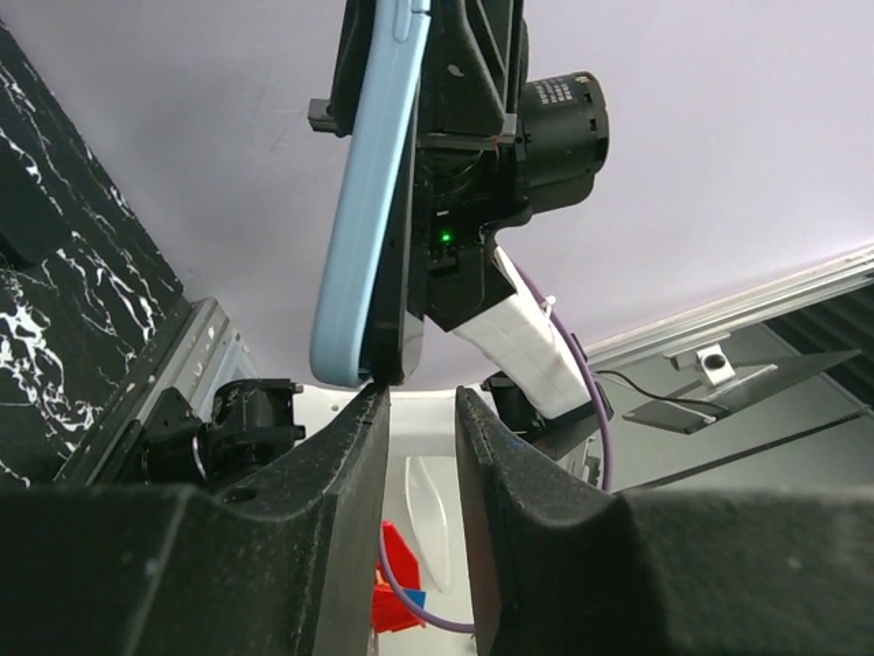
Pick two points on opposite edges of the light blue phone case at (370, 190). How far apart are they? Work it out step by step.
True size ≈ 1.2 cm
Opposite edges: (341, 185), (392, 194)
Size in pixels = sqrt((392 - 341)^2 + (194 - 185)^2) = 52 px
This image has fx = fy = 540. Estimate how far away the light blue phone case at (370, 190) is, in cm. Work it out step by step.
Distance = focal length * true size / size in pixels = 540 * 1.2 / 52 = 12.5 cm
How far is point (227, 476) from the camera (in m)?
0.44
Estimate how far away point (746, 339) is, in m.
3.14
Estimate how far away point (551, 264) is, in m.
0.73
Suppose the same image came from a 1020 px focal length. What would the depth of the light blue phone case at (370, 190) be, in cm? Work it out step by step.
Distance = focal length * true size / size in pixels = 1020 * 1.2 / 52 = 23.5 cm
